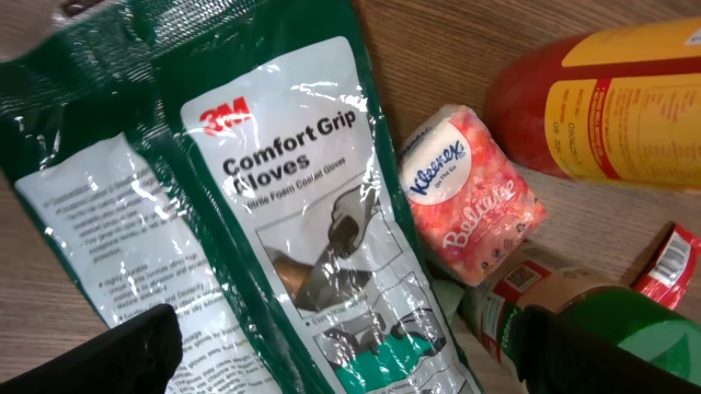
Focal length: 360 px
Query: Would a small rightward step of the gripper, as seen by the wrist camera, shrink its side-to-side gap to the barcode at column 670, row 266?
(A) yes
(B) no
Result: A
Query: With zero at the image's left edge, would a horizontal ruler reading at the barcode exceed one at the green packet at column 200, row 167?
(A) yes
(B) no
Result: A
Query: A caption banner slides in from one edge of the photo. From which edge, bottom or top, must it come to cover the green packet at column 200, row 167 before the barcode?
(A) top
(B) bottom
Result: A
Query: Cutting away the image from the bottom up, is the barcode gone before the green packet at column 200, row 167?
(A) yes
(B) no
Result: A
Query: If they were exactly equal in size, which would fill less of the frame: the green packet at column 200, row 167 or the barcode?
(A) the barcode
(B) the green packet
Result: A
